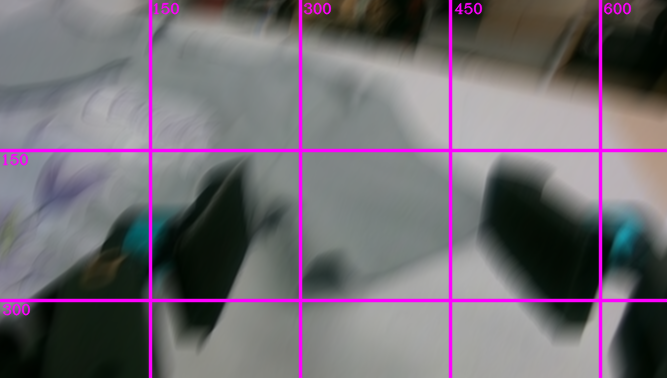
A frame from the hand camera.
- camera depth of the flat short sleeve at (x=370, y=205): 18.9 cm.
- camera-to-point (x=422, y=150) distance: 23.7 cm.
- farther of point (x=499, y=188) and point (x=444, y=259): Point (x=444, y=259).
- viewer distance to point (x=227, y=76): 28.6 cm.
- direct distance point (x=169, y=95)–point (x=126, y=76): 4.6 cm.
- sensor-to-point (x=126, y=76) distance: 27.1 cm.
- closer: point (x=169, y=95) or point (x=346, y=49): Point (x=169, y=95).
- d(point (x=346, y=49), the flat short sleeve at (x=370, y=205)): 26.8 cm.
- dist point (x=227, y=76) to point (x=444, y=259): 22.7 cm.
